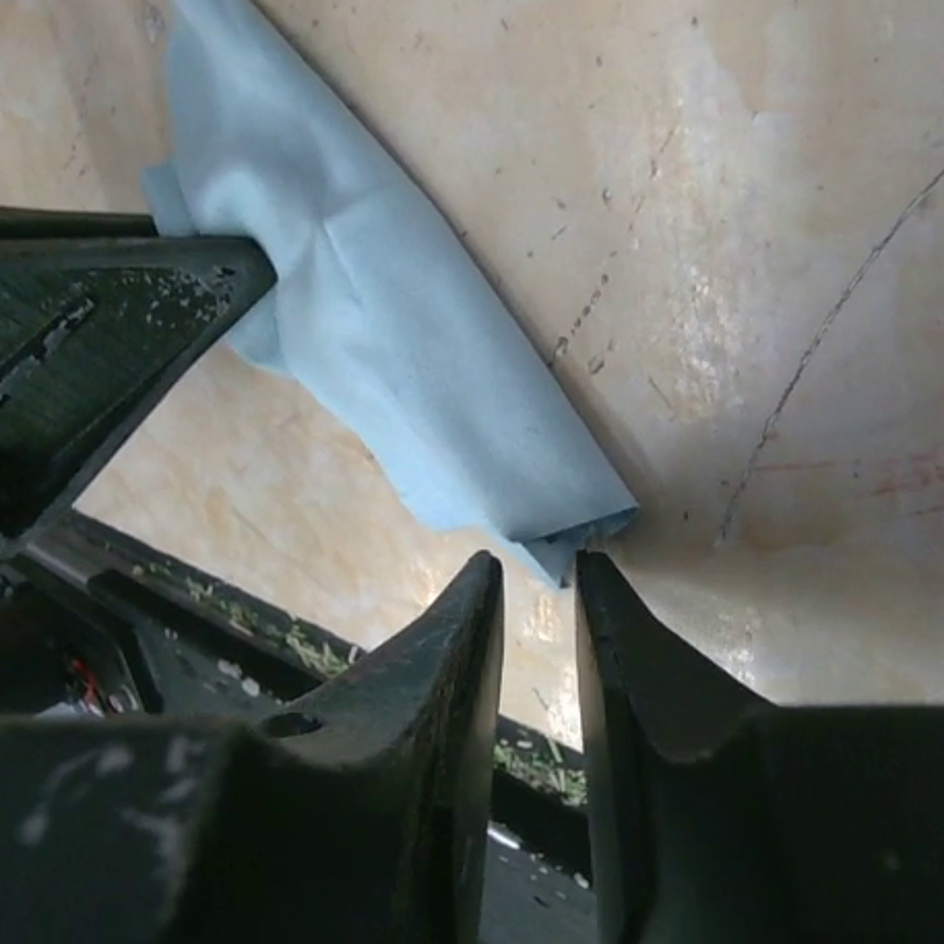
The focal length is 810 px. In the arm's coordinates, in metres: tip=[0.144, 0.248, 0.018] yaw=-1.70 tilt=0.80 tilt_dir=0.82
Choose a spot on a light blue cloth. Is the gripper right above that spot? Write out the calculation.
Light blue cloth: at (383, 315)
Where the gripper would land: (543, 564)
Offset right in the image ≈ -0.035 m
Offset up in the image ≈ 0.041 m
Image right, in the arm's axes = (cos(yaw), sin(yaw)) = (cos(-1.70), sin(-1.70)) = (-0.129, -0.992)
Image up, in the arm's axes = (-sin(yaw), cos(yaw)) = (0.992, -0.129)
Move = offset right × image right + offset up × image up = -0.035 × (-0.129, -0.992) + 0.041 × (0.992, -0.129) = (0.045, 0.029) m
Goal = tip + move = (0.144, 0.248) + (0.045, 0.029) = (0.189, 0.277) m
Distance to move = √(0.045² + 0.029²) = 0.054 m
Lined up (within 0.02 m)? 0.054 ≥ 0.02, so no
